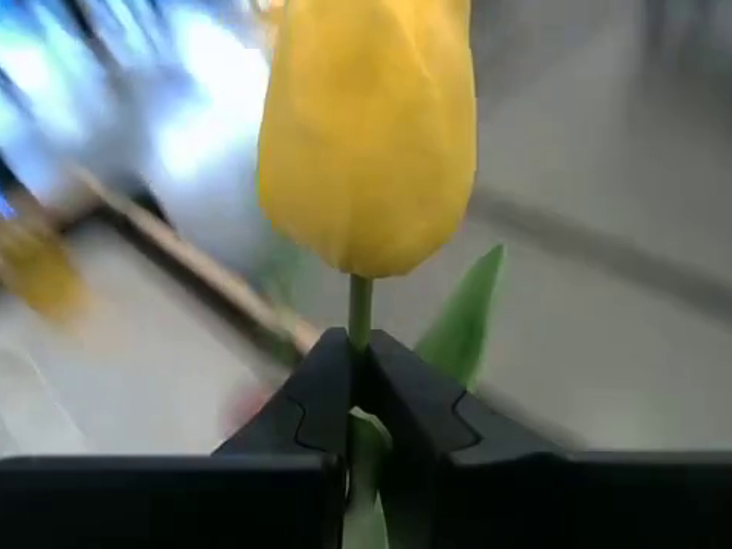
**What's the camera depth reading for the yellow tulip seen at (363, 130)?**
About 0.08 metres.

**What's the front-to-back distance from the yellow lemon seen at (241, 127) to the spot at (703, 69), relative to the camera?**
Not in the image.

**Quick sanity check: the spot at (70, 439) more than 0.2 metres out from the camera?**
Yes.

